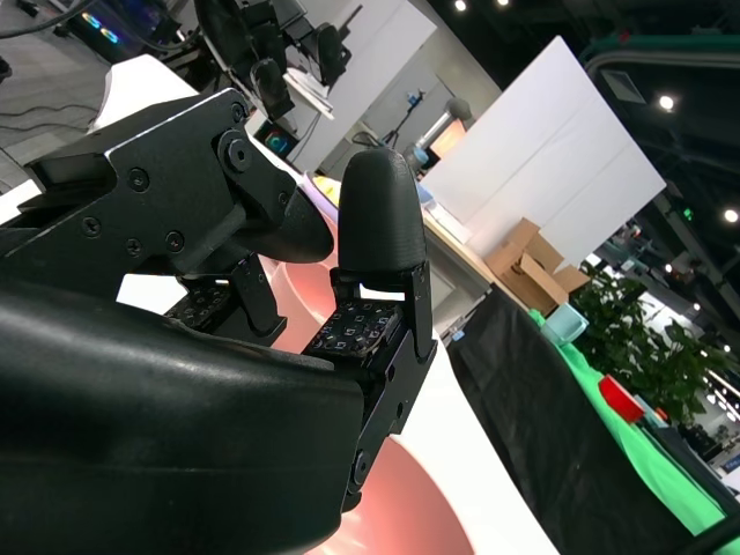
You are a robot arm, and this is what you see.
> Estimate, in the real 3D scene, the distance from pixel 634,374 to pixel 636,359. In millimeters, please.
I'd say 121 mm.
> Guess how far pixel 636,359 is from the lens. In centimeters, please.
Around 328.6 cm.
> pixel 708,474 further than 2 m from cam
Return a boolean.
False
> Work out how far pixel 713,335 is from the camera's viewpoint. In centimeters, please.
The depth is 463.0 cm.
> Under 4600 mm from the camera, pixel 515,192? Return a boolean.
True
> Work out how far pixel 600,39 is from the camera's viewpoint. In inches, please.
It's 150.2 in away.
